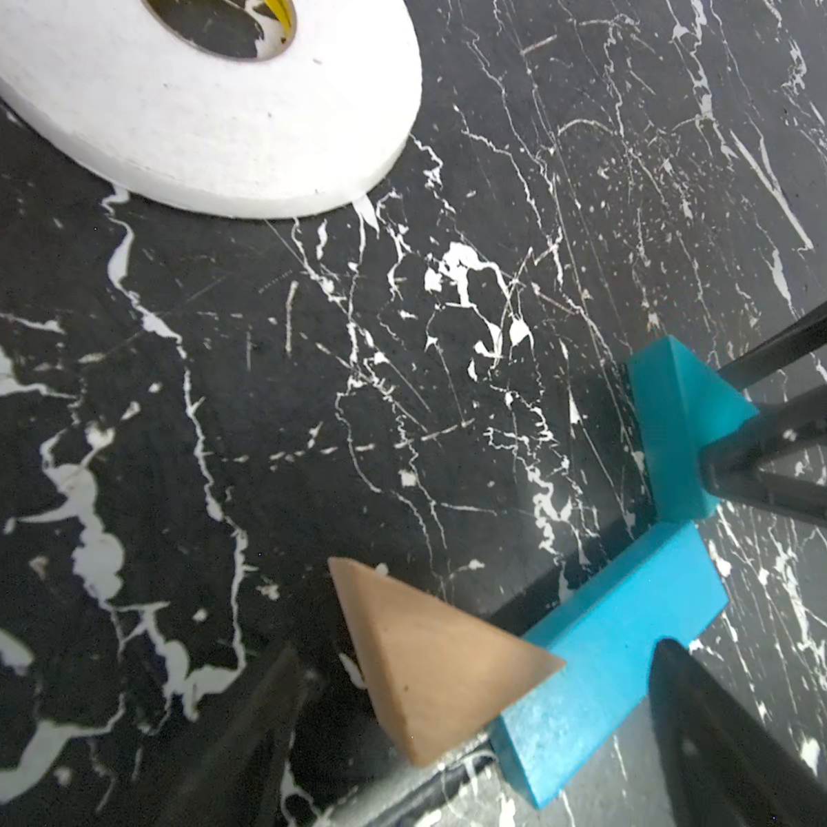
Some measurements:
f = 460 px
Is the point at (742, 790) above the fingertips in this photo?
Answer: No.
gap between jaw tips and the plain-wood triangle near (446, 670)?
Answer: About 0.3 inches.
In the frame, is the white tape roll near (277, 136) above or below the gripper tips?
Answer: Above.
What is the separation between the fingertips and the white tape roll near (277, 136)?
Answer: About 5.4 inches.
